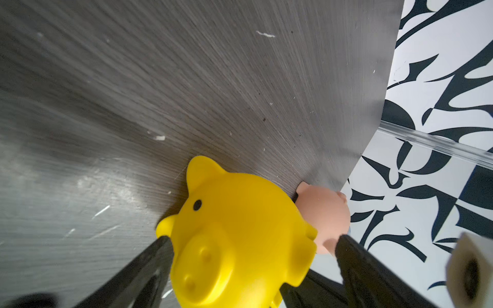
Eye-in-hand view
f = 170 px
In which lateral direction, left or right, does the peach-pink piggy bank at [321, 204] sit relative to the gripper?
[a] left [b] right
b
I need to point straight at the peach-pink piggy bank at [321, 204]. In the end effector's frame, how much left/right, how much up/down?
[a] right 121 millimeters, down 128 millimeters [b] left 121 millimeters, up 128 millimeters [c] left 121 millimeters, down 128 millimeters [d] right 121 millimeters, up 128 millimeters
a
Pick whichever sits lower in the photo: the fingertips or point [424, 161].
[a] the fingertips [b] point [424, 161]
a
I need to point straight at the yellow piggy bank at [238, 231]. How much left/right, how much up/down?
left 7 millimeters, up 0 millimeters
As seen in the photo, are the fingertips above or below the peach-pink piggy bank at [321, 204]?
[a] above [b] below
b
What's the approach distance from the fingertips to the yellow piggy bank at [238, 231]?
8 millimeters
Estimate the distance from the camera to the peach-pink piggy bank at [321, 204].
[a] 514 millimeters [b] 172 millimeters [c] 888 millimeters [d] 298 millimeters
d
